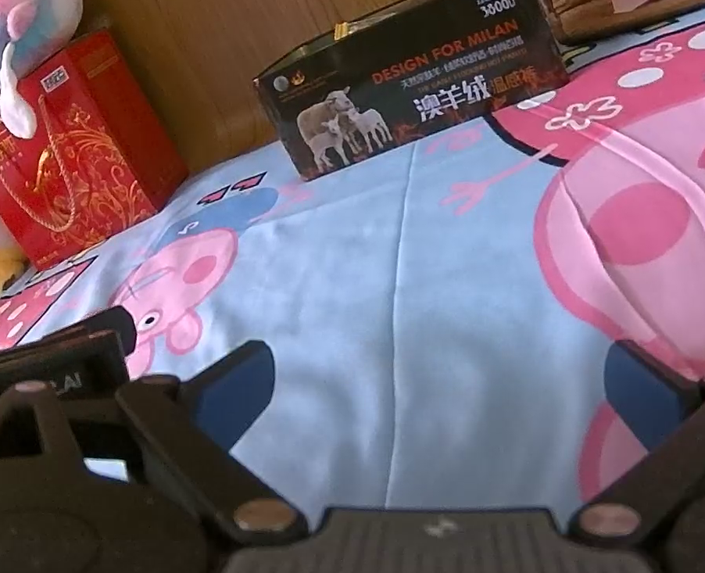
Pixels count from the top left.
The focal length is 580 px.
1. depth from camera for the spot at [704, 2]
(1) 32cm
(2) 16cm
(1)
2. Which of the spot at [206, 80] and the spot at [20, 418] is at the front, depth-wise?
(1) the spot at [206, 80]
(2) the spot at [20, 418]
(2)
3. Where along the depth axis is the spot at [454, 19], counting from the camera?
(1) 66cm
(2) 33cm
(2)
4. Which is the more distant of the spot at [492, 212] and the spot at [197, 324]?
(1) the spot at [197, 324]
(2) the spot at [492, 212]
(1)
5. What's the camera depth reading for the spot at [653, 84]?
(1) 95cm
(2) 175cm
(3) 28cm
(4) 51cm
(3)
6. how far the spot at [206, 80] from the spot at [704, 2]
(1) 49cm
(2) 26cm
(1)
